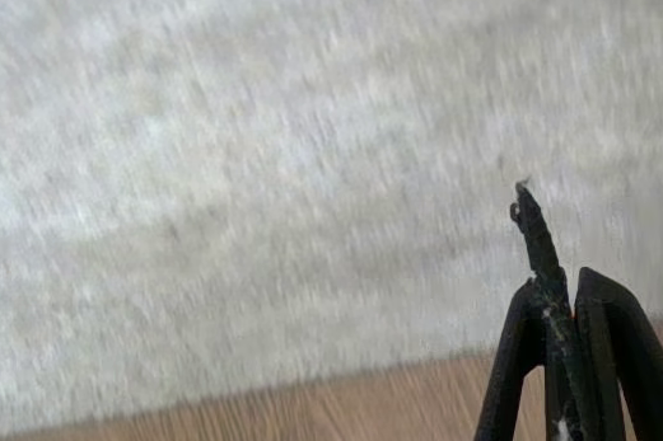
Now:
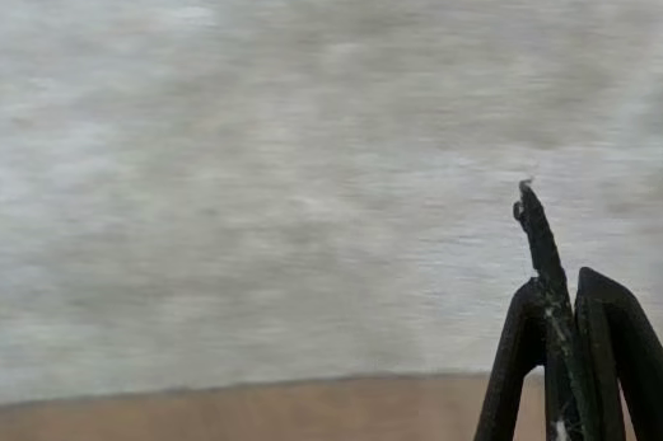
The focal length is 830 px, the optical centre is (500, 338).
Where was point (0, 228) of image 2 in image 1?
[290, 199]
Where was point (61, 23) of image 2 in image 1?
out of view
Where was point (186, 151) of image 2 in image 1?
[488, 97]
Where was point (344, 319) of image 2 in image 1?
[647, 259]
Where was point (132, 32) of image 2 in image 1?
out of view
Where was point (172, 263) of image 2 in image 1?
[469, 218]
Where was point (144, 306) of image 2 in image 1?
[437, 267]
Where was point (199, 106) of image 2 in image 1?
[504, 46]
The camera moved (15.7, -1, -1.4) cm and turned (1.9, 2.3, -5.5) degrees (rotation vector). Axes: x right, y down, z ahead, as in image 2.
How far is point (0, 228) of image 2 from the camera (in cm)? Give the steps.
Same point in image 1: (290, 199)
Lens distortion: small
With the camera's turn undone = (290, 199) rotated by (-1.9, -2.3, 5.5) degrees = (269, 205)
Disparity in x = 269 - 0 = 269 px
Pixels from centre = 269 - 500 = -231 px
Depth = (focal length * move right - pixels from centre * move ahead) / disparity = (830 * 15.7 - (-231) * (-1.4)) / 269 = (13031 - 323.4) / 269 = 12707.6 / 269 = 47.2 cm
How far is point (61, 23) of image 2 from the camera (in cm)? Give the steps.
Same point in image 1: out of view, so can't triangulate
Depth ≈ 41.9 cm
